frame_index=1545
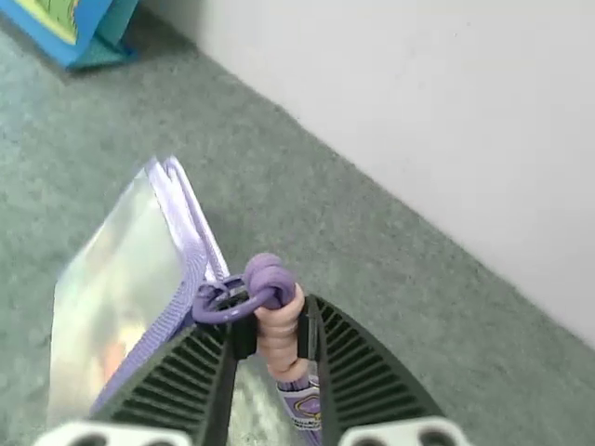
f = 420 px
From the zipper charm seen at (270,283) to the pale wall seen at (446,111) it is 32.4 cm.
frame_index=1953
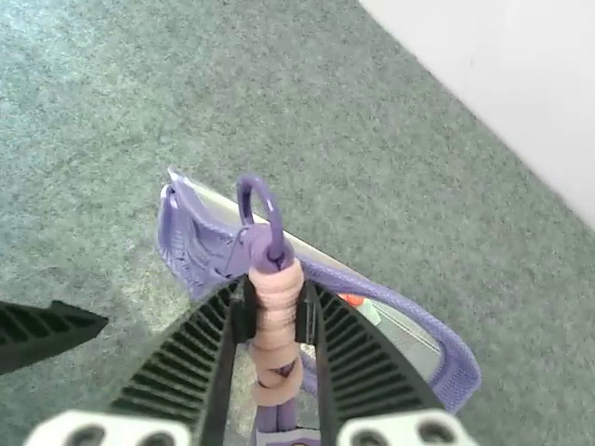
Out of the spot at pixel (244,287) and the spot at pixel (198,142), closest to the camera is the spot at pixel (244,287).
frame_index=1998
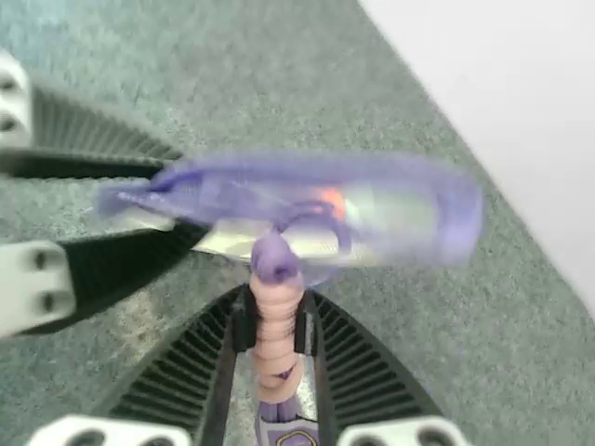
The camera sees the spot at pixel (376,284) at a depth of 37.2 cm.
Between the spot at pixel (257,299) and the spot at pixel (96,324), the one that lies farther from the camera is the spot at pixel (96,324).
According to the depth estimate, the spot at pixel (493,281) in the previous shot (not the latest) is 39.0 cm from the camera.
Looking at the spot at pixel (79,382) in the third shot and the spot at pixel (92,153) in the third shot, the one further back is the spot at pixel (79,382) in the third shot.
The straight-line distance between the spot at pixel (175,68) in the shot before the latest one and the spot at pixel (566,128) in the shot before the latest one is 37.0 cm.
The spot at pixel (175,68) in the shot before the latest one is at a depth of 39.0 cm.
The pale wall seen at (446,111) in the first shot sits 38.5 cm from the camera.
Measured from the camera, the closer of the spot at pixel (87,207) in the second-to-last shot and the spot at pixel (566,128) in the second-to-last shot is the spot at pixel (87,207) in the second-to-last shot.
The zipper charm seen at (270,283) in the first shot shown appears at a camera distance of 11.7 cm.
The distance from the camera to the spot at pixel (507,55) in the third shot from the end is 33.3 cm.
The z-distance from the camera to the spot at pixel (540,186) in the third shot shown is 42.2 cm.
